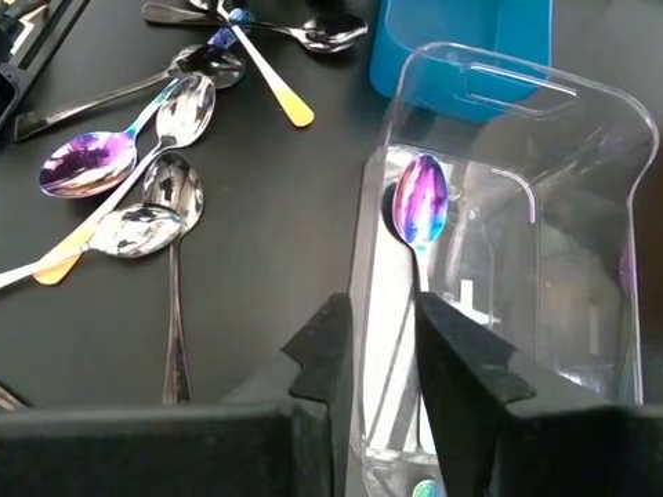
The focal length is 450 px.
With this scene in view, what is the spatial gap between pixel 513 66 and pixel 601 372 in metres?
0.238

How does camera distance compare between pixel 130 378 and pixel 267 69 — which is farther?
pixel 267 69

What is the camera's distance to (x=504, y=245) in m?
0.350

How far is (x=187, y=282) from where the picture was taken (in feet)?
0.960

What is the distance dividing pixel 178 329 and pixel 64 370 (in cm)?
6.8

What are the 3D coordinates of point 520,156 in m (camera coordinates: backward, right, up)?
(-0.368, 0.156, 0.076)

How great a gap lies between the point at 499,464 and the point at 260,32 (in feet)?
1.186

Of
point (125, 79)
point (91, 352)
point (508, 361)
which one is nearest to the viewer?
point (508, 361)

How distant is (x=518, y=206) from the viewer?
0.362 m

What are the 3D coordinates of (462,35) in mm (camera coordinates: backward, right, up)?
(-393, 116, 189)

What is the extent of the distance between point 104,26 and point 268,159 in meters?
0.156

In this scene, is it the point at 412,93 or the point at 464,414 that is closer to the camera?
the point at 464,414

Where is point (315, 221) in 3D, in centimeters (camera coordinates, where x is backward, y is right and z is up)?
(-32.2, -1.1, 1.9)

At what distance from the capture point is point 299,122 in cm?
33.7

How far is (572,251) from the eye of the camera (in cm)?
36.3

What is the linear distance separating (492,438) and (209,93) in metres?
0.296

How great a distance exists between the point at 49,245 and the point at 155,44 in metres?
0.165

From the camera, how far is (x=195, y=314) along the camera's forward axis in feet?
0.948

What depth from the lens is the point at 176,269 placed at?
292mm

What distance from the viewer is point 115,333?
276 mm

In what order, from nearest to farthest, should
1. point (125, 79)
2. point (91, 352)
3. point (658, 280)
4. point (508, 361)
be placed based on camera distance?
point (508, 361) < point (91, 352) < point (125, 79) < point (658, 280)

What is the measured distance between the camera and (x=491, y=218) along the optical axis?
354mm

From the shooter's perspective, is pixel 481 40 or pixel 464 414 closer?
pixel 464 414
